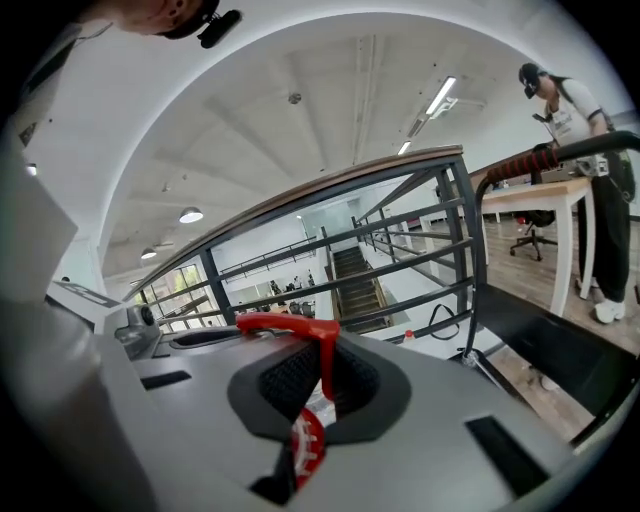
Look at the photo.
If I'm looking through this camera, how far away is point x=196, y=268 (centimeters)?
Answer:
619
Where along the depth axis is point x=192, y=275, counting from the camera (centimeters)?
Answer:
623
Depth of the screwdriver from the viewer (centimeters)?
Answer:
Not found
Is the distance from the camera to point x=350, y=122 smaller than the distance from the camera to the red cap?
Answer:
Nope
